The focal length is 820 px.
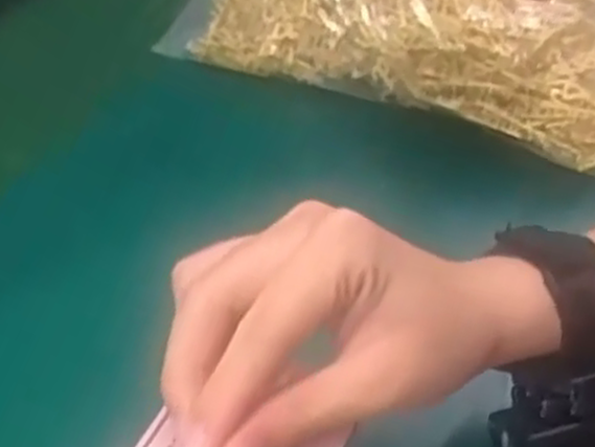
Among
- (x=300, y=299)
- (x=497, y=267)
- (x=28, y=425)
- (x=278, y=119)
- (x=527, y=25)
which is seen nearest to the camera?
(x=300, y=299)

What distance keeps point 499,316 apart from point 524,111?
0.216 m

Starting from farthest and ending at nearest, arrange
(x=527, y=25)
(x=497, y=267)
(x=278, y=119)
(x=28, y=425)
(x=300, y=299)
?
(x=278, y=119)
(x=527, y=25)
(x=28, y=425)
(x=497, y=267)
(x=300, y=299)

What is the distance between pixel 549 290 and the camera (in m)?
0.286

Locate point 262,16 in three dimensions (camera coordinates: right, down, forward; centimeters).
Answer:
(-2.0, -13.3, 53.7)

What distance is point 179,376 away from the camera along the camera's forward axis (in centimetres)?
24.9

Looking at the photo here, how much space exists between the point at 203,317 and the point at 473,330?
8.7 centimetres

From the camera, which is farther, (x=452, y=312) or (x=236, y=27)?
(x=236, y=27)

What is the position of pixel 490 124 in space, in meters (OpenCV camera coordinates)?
(0.111, -0.057, 0.460)

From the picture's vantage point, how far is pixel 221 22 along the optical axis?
0.572 m

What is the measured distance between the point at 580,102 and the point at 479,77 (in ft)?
0.198

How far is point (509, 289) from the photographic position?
28.3cm

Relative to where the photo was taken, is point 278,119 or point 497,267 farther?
point 278,119

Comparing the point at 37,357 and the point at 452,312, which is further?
the point at 37,357

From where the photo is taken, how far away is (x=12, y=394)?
1.367 ft

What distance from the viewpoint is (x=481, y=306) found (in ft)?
0.898

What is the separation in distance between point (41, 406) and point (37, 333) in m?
0.040

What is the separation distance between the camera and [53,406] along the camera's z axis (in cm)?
41.3

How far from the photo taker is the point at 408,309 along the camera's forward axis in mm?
253

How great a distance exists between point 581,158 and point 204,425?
289mm

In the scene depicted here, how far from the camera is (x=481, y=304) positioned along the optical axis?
0.274 metres

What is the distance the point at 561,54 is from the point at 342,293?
280mm

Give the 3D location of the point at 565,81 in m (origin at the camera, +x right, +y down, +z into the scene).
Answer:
(0.154, -0.082, 0.456)
